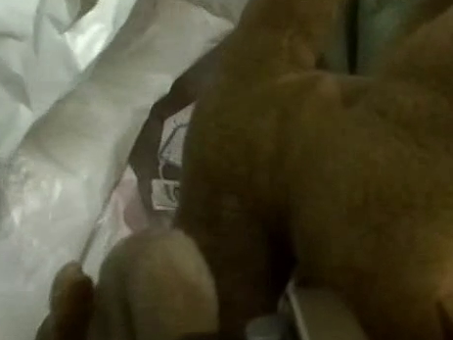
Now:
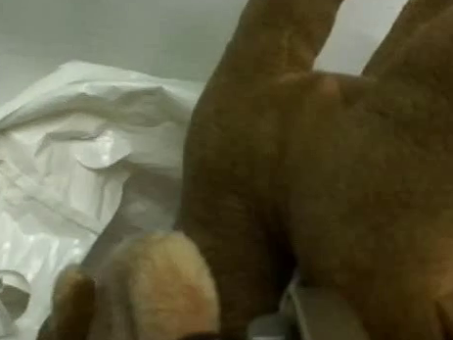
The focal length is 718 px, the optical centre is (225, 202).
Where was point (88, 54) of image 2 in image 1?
out of view
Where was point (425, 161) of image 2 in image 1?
moved
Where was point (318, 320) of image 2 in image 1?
on the gripper
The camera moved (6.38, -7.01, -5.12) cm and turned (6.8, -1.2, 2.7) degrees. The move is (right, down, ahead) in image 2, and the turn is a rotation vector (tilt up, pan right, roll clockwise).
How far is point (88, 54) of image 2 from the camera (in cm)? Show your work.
In image 1: out of view, so can't triangulate
Depth ≈ 33.1 cm
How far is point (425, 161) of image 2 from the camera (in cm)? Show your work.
In image 1: it moved, so can't triangulate
Depth ≈ 11.4 cm
